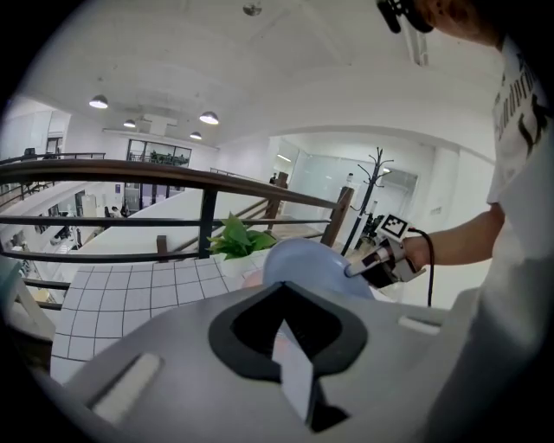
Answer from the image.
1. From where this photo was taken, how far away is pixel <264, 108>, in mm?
2819
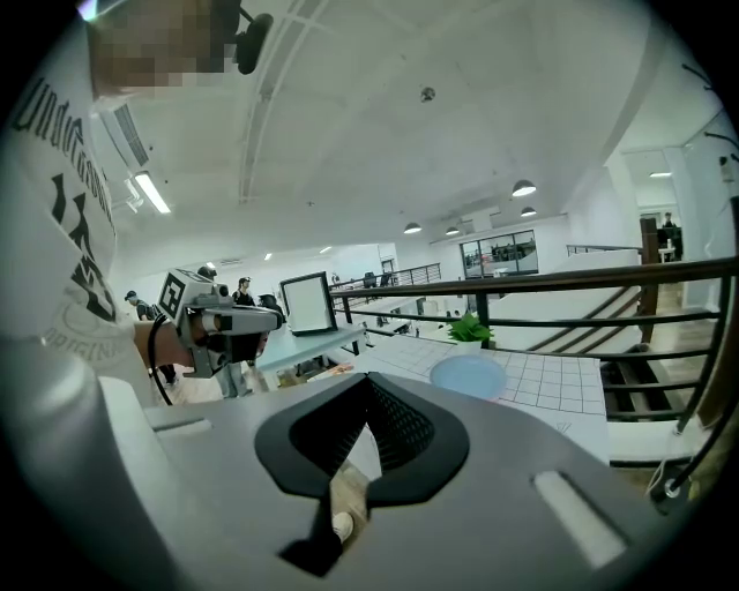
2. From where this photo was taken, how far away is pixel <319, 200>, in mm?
4106
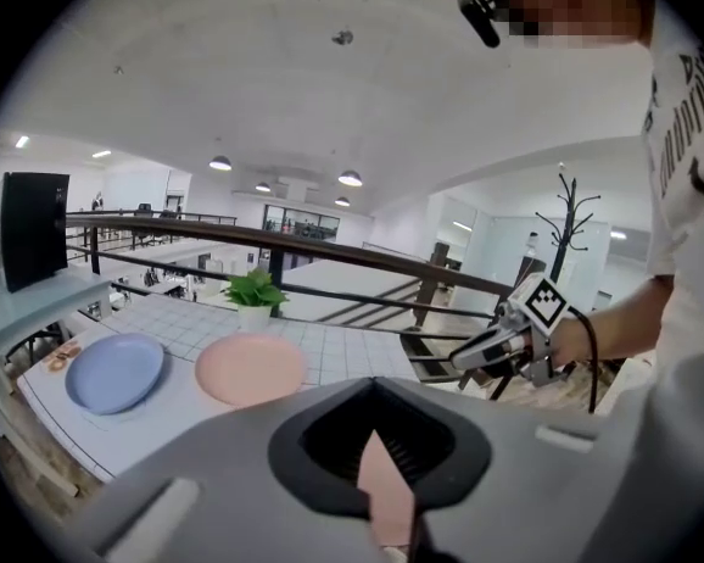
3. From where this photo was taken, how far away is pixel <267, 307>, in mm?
505
